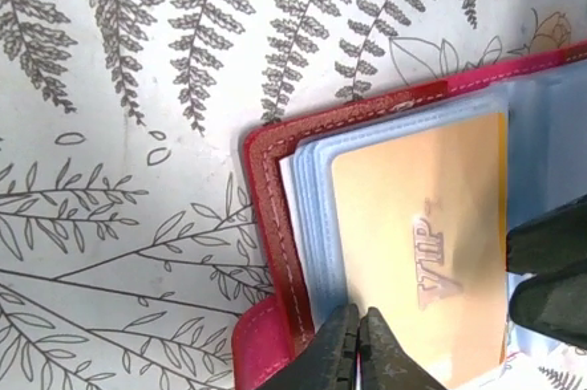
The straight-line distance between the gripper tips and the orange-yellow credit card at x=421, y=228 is 3.0 centimetres.
